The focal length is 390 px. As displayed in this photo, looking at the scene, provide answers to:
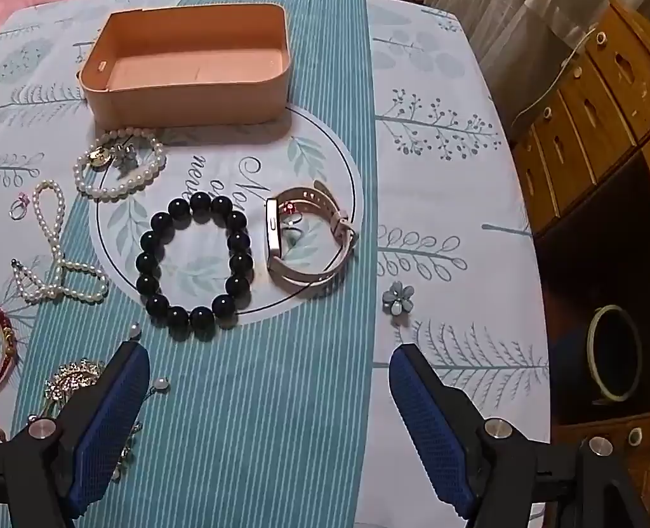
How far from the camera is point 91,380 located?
0.205m

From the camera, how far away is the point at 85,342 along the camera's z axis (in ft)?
0.711

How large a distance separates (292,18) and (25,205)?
0.342m

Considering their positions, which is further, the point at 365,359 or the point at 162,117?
the point at 162,117

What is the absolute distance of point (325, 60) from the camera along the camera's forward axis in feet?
1.155

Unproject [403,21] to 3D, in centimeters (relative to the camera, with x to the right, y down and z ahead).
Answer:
(10.7, -29.5, 40.7)

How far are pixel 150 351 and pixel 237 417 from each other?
69 millimetres

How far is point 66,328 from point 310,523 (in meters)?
0.202

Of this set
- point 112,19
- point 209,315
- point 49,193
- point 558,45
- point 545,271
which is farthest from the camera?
point 545,271

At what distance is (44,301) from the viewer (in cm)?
22.0

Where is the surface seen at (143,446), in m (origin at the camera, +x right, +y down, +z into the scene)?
(-0.106, 0.113, 0.199)

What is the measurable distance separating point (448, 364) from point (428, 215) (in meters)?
0.113

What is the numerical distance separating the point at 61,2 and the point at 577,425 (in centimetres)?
135.2

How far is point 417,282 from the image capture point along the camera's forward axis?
27.0cm

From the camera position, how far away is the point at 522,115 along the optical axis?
3.452 feet

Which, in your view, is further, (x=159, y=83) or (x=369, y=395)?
(x=159, y=83)

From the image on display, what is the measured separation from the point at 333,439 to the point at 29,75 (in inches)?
18.38

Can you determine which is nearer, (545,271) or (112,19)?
(112,19)

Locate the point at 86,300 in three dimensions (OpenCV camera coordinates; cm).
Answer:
(-16.0, 2.6, 22.7)

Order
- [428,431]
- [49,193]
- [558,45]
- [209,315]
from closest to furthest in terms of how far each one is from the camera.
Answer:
1. [428,431]
2. [209,315]
3. [49,193]
4. [558,45]

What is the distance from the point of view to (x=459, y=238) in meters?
0.289

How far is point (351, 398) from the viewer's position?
232 millimetres

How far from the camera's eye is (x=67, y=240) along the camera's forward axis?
241mm
